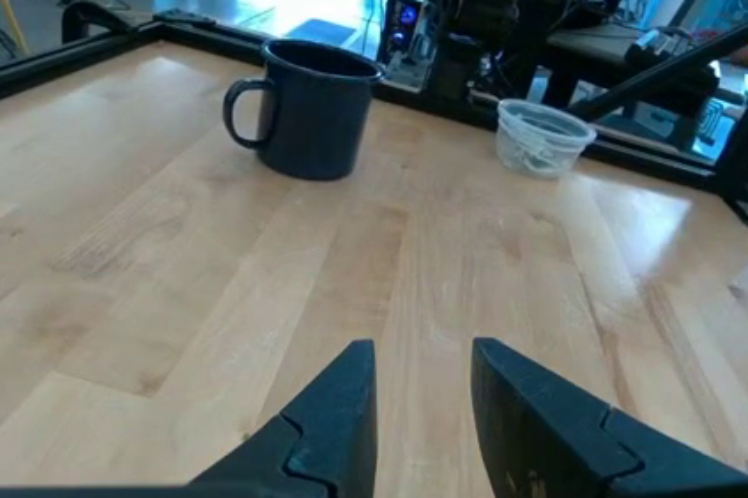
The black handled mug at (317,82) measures 4.3 inches across.
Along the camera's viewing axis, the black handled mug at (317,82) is 17.0 inches out.
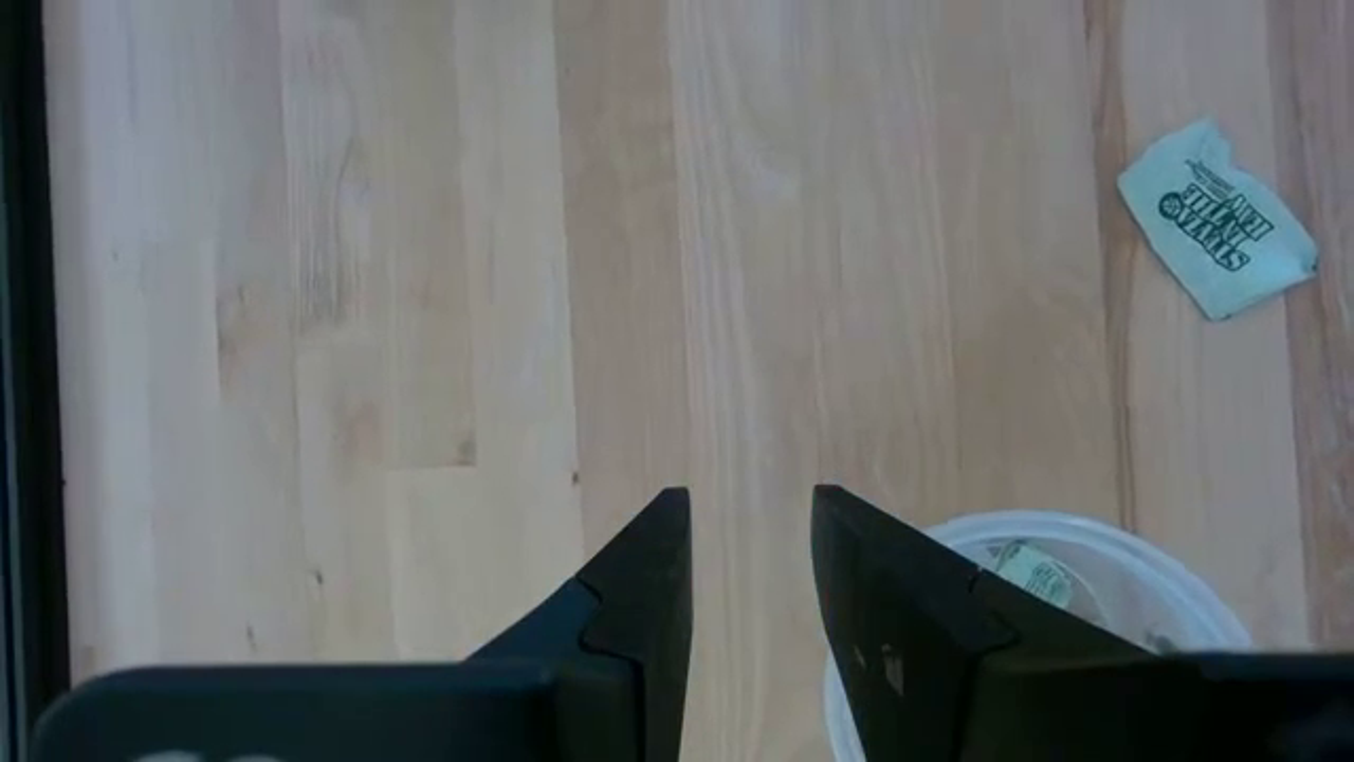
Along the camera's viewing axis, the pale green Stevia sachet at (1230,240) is 8.1 inches out.
